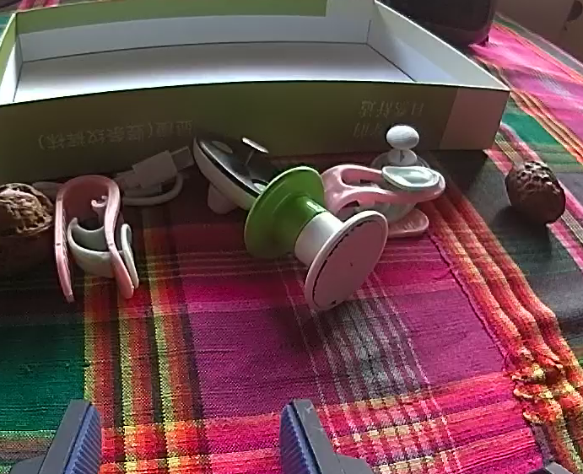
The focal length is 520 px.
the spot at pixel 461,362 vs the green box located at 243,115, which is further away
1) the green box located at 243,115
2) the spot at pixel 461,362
1) the green box located at 243,115

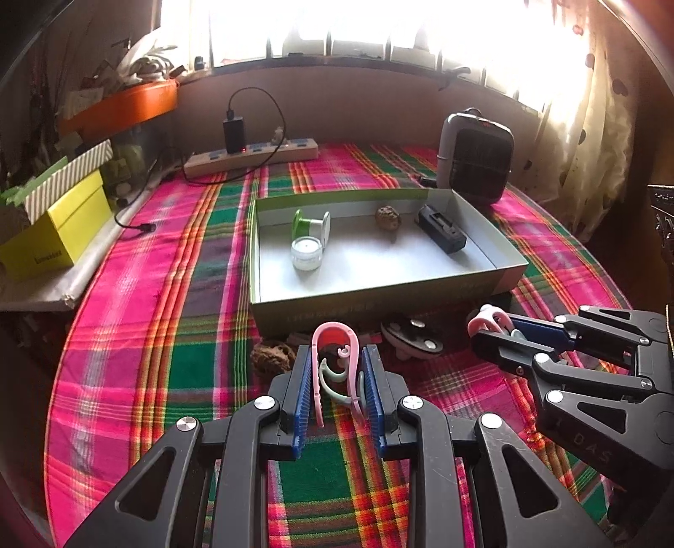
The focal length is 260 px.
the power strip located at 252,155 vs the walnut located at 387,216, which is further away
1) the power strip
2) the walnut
1) the power strip

